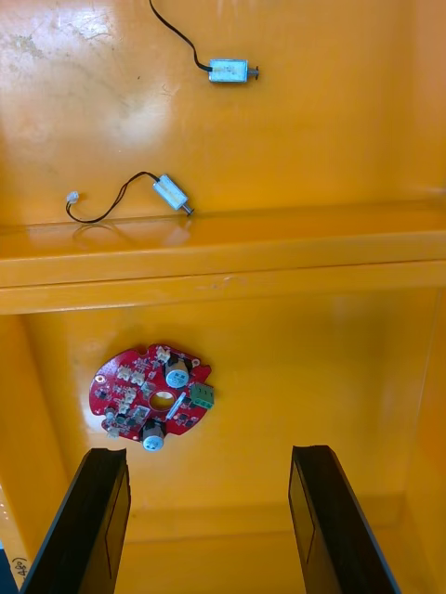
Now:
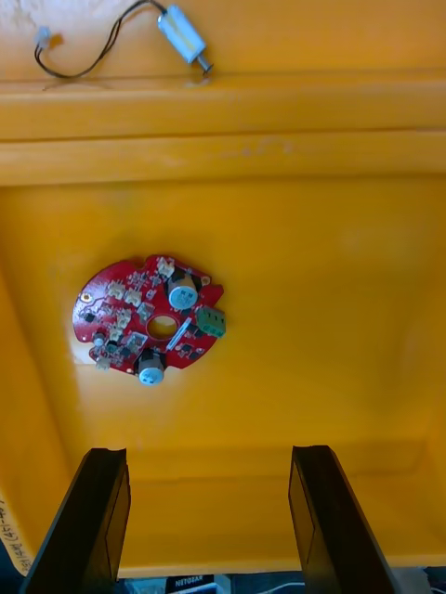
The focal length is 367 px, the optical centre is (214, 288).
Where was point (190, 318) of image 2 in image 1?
[184, 393]
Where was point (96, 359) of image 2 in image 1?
[107, 429]
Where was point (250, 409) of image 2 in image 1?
[241, 470]
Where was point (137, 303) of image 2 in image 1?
[141, 383]
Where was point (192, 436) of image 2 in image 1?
[191, 496]
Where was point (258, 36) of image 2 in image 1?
[226, 188]
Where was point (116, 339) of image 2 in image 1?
[124, 412]
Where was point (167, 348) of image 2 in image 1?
[167, 417]
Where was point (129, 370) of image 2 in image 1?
[135, 438]
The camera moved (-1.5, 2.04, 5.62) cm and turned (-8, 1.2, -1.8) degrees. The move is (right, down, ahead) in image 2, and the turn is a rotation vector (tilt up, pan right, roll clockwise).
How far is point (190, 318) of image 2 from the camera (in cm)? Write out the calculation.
Same point in image 1: (184, 393)
Lens distortion: small
Corrected for the turn = (184, 393) rotated by (8, -1.2, 1.8) degrees = (175, 338)
Shift in y = 338 − 318 = 20 px
Pixels from centre = 338 − 288 = 50 px
Depth = (focal length × move down − pixels from centre × move ahead) / shift = (367 × 2.04 − 50 × 5.62) / 20 = (748.68 − 281) / 20 = 467.68 / 20 = 23.4 cm
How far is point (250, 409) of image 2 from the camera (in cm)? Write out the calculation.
Same point in image 1: (241, 470)
Lens distortion: small
Corrected for the turn = (241, 470) rotated by (8, -1.2, 1.8) degrees = (227, 410)
Shift in x = 227 − 250 = -23 px
Pixels from centre = 227 − 214 = 13 px
Depth = (focal length × move right − pixels from centre × move ahead) / shift = (367 × (-1.5) − 13 × 5.62) / (-23) = (-550.5 − 73.06) / (-23) = -623.56 / (-23) = 27.1 cm
